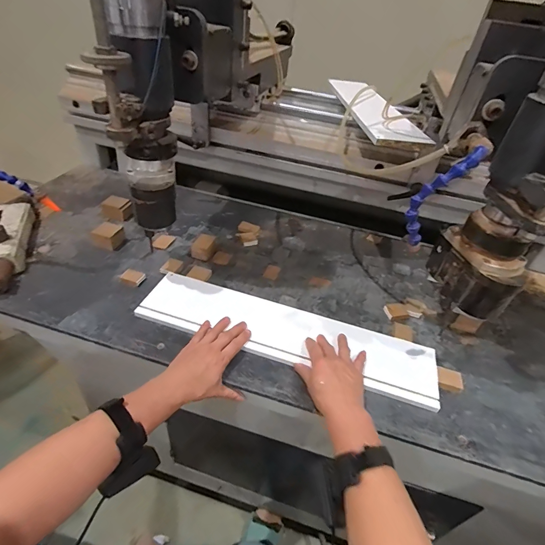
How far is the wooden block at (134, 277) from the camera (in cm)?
66.4
